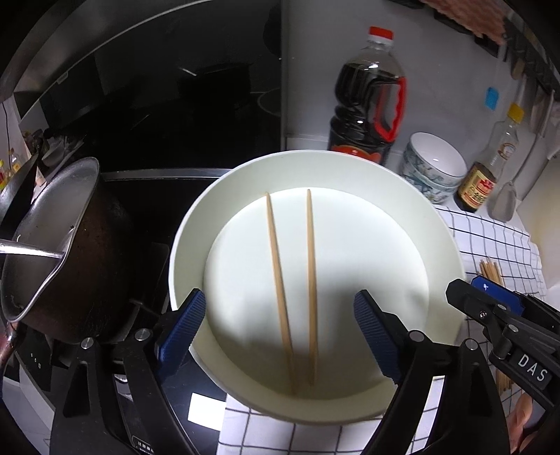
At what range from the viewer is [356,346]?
7.00 inches

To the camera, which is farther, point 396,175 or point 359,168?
point 359,168

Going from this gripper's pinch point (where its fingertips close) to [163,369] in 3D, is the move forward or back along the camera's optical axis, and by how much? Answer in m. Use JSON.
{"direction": "back", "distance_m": 0.073}

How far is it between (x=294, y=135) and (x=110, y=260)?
1.166 ft

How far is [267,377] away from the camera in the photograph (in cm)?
16.0

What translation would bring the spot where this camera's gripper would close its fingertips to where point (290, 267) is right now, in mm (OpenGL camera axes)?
(11, -1, -97)

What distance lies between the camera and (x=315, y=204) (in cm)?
28.0

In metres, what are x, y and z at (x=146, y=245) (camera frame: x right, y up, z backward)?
(-0.190, -0.015, -0.264)

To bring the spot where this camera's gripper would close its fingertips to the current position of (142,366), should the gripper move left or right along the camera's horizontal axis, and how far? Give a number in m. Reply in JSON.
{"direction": "left", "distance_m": 0.044}

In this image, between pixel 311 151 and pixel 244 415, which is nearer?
pixel 244 415

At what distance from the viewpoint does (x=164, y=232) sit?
0.281m

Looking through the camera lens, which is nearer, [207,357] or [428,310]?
[207,357]

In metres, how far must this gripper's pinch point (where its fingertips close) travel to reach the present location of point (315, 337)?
0.089

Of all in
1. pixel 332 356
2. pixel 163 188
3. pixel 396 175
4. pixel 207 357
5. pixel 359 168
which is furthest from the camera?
pixel 163 188

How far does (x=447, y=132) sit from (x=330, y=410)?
0.472m

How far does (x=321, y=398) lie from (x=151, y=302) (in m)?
0.191

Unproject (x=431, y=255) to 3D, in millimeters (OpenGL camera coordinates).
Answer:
(184, -26, -214)

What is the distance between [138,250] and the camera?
0.639 feet

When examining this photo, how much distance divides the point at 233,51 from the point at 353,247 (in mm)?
287

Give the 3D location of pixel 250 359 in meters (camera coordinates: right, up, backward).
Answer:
(-0.027, -0.113, -0.170)

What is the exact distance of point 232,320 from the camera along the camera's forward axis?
0.192 m

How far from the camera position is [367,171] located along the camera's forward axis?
0.851ft

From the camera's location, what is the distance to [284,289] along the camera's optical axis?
0.213 metres

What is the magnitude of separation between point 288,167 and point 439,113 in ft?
1.032

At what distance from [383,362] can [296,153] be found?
9.62 inches

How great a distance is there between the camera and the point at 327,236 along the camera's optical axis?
252mm

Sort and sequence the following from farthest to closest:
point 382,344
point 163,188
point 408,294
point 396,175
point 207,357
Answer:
1. point 163,188
2. point 396,175
3. point 408,294
4. point 207,357
5. point 382,344
